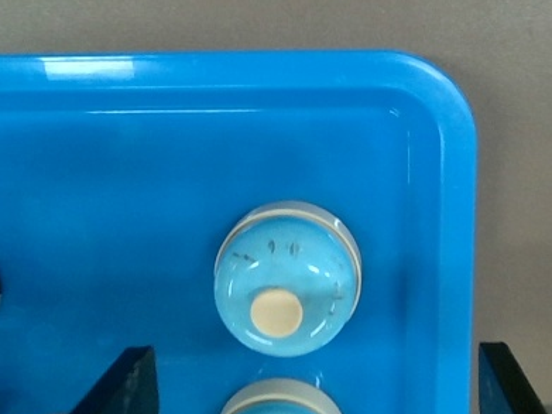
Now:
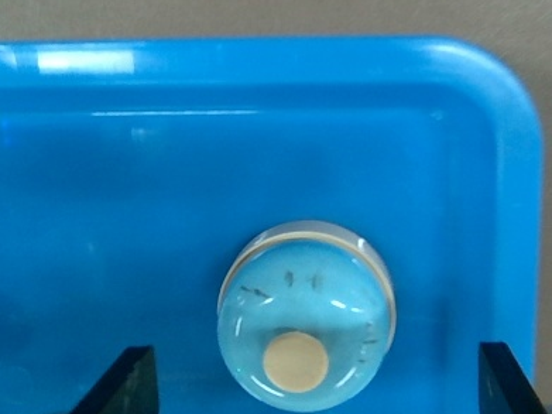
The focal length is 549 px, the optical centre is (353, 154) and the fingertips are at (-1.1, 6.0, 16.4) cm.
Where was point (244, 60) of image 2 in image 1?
[234, 69]
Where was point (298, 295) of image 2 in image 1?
[279, 260]
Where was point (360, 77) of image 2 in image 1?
[329, 83]
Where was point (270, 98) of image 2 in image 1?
[256, 100]
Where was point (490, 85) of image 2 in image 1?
[435, 90]
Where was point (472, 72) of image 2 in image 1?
[420, 80]
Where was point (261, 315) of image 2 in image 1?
[249, 276]
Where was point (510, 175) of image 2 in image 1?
[450, 164]
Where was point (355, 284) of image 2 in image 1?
[326, 252]
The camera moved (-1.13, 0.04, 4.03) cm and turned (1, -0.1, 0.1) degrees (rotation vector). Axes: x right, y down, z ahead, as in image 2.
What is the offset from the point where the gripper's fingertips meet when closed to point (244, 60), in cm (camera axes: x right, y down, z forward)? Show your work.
Same point in image 1: (234, 69)
Lens distortion: small
With the camera's turn undone = (234, 69) rotated by (-1, 0.1, -0.1) degrees = (235, 79)
Parallax in y = 79 - 60 = 19 px
Pixels from centre = 79 - 154 = -75 px
Depth = (focal length × move down - pixels from centre × move ahead) / parallax = (549 × 0.04 - (-75) × 4.03) / 19 = (21.96 - (-302.25)) / 19 = 324.21 / 19 = 17.1 cm
Right of the camera = (x - centre x) × depth / focal length = (244 - 353) × 17.1 / 549 = -3.4 cm
Down from the camera = (y - centre y) × depth / focal length = (60 - 154) × 17.1 / 549 = -2.9 cm
From the fingertips = (right, down, depth) - fingertips = (-3.4, -2.9, 17.1) - (-1.1, 6.0, 16.4) = (-2.3, -8.9, 0.7) cm
If I closed now, would that point be between the fingertips? no
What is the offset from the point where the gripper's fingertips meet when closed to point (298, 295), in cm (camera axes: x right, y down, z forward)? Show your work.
Same point in image 1: (279, 260)
Lens distortion: small
With the camera's turn undone = (279, 260) rotated by (-1, 0.1, -0.1) degrees = (280, 270)
Parallax in y = 270 - 295 = -25 px
Pixels from centre = 270 - 154 = 116 px
Depth = (focal length × move down - pixels from centre × move ahead) / parallax = (549 × 0.04 - 116 × 4.03) / (-25) = (21.96 - 467.48) / (-25) = -445.52 / (-25) = 17.8 cm
Right of the camera = (x - centre x) × depth / focal length = (298 - 353) × 17.8 / 549 = -1.8 cm
Down from the camera = (y - centre y) × depth / focal length = (295 - 154) × 17.8 / 549 = 4.6 cm
From the fingertips = (right, down, depth) - fingertips = (-1.8, 4.6, 17.8) - (-1.1, 6.0, 16.4) = (-0.7, -1.4, 1.4) cm
If I closed now, would that point be between the fingertips? no
